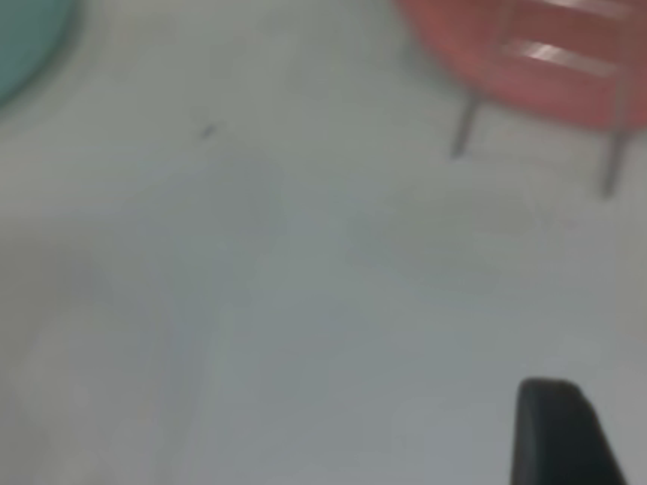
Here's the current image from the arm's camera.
The distance from the camera to the point at (345,206) is fifty-one centimetres.
Relative to the camera, the point at (576,60) sits at a depth of fifty-one centimetres.
From the viewpoint of this photo, the point at (93,478) is forty-six centimetres away.
Measured point to point, the point at (576,60) and the point at (280,306) are twenty-two centimetres apart.
